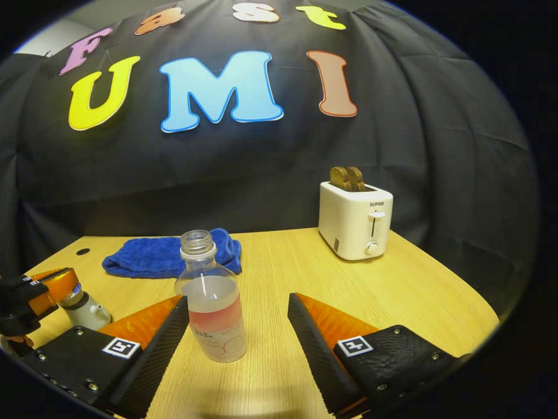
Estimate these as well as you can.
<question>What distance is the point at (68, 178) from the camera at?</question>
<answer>Approximately 426 mm</answer>
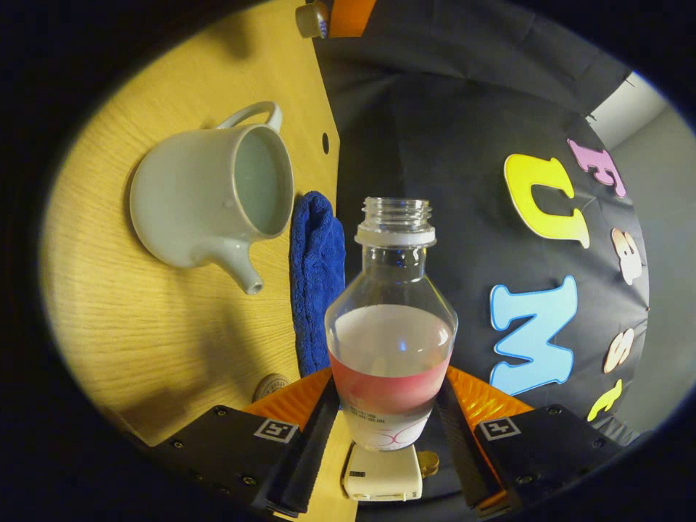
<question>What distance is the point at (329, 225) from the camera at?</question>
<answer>Approximately 321 mm</answer>
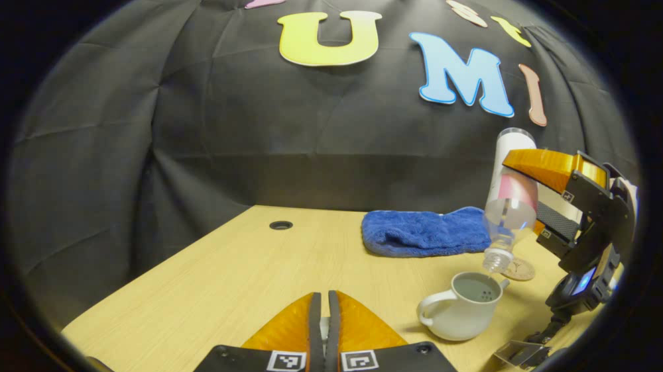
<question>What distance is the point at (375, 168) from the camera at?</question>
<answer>Approximately 593 mm</answer>
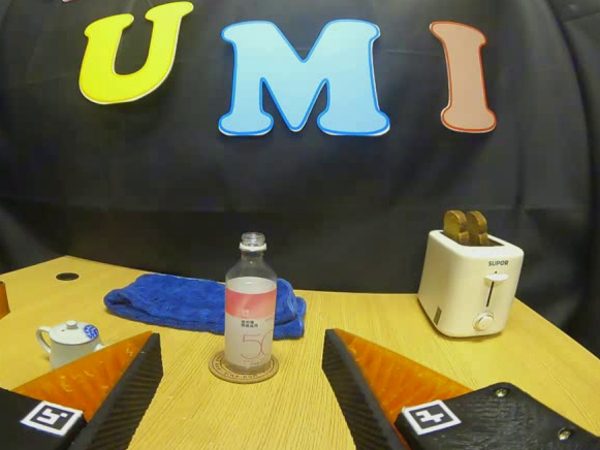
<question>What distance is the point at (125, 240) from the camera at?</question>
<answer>Approximately 725 mm</answer>
